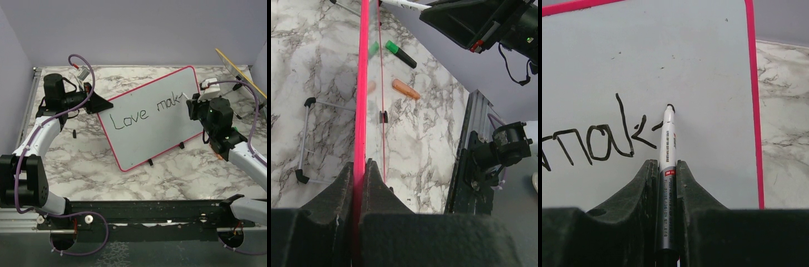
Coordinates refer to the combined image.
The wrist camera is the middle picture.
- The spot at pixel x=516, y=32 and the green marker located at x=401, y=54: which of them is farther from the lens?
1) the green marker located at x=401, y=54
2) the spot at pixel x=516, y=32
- 1)
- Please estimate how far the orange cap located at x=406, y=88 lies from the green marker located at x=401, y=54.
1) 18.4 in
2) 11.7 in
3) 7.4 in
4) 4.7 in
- 4)
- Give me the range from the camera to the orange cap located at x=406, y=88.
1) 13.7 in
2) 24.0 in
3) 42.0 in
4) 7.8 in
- 2)
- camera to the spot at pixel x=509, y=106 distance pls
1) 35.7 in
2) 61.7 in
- 1)
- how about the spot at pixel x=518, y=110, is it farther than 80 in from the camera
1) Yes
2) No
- 2)
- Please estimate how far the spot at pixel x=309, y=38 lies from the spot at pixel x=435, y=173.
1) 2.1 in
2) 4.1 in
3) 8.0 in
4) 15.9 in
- 4)
